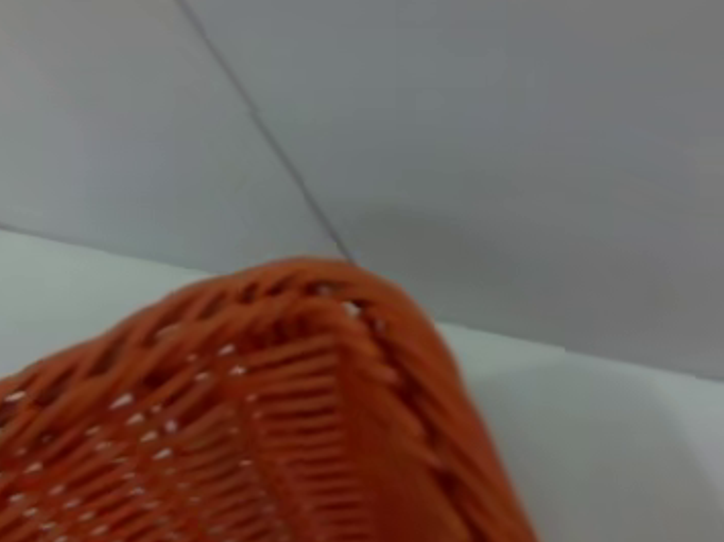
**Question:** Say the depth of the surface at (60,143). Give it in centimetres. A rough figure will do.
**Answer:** 37 cm.

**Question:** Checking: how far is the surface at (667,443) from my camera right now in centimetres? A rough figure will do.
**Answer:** 32 cm.

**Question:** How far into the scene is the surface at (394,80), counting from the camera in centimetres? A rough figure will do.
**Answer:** 26 cm.

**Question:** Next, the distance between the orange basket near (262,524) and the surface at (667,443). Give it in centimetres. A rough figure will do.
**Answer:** 11 cm.

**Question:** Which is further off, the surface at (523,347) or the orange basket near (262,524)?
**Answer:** The surface at (523,347).

